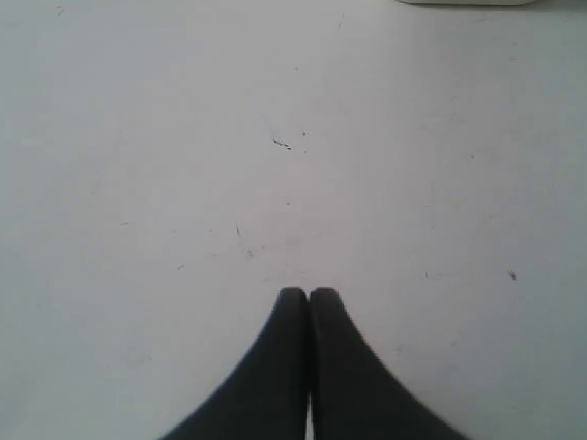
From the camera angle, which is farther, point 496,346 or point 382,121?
point 382,121

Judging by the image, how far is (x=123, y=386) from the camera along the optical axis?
0.749ft

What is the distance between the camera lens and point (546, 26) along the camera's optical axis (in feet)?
1.251

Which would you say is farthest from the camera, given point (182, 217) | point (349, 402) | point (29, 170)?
point (29, 170)

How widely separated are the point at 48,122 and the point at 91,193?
81 millimetres

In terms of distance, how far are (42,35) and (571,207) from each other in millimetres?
406

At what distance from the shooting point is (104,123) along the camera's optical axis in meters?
0.339

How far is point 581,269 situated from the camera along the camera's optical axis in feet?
0.818

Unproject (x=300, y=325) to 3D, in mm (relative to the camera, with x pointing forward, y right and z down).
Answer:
(98, 1, 20)

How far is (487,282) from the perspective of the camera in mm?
248

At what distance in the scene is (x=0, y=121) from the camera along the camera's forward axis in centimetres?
34.7

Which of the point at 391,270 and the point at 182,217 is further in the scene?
the point at 182,217

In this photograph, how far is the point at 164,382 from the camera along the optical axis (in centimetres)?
22.8

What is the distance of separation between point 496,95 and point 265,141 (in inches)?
6.17

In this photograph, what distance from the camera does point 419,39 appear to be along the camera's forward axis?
37.9 centimetres

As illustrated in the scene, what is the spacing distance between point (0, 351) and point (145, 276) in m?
0.070

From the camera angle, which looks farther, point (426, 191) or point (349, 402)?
point (426, 191)

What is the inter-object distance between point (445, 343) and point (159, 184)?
17.9 centimetres

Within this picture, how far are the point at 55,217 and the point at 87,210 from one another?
1.7 cm

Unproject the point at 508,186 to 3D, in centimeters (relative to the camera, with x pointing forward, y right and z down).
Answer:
(28.5, 12.1, -1.9)

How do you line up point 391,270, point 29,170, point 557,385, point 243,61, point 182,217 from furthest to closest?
point 243,61 → point 29,170 → point 182,217 → point 391,270 → point 557,385

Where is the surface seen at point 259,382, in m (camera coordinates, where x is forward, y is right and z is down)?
(0.079, -0.005, 0.025)

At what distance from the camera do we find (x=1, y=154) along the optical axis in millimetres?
326
